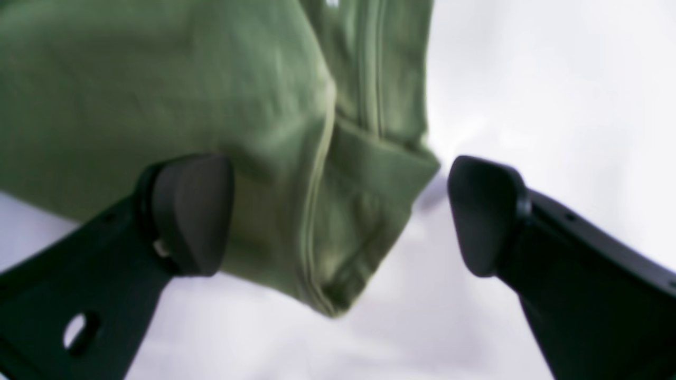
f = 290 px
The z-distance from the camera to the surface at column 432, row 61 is 5.7 in.
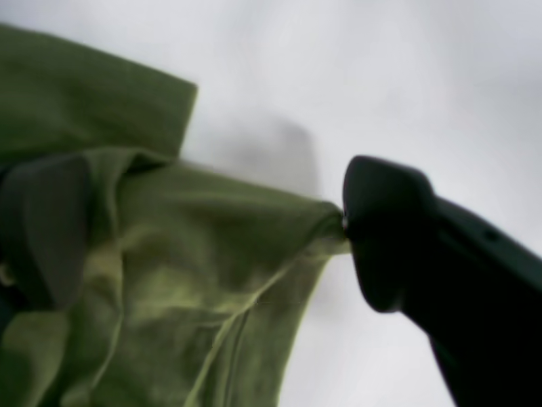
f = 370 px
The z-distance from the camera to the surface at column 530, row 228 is 6.7 in.
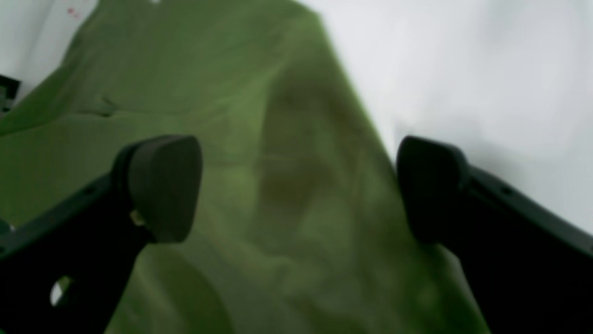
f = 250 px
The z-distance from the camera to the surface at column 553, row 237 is 1.8 in.
